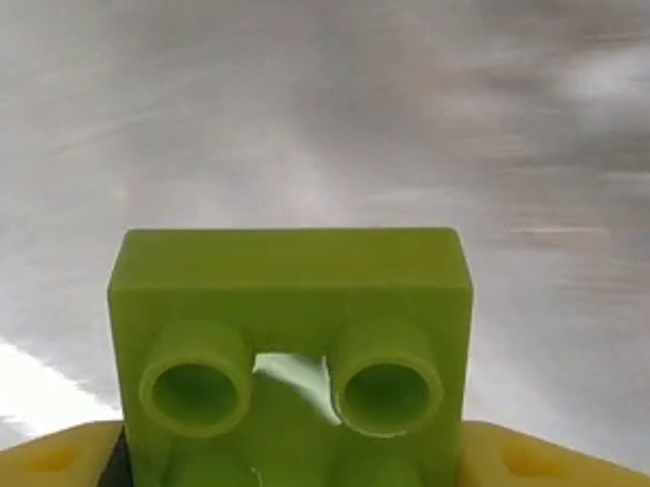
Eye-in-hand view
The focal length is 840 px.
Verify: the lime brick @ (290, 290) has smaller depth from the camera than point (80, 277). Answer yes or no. yes
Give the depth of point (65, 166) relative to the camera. around 17.1 centimeters
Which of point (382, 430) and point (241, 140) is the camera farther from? point (241, 140)
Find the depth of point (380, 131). around 18.8 centimeters
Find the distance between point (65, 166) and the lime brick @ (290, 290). around 10.8 centimeters
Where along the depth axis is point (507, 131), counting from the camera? around 19.7 centimeters
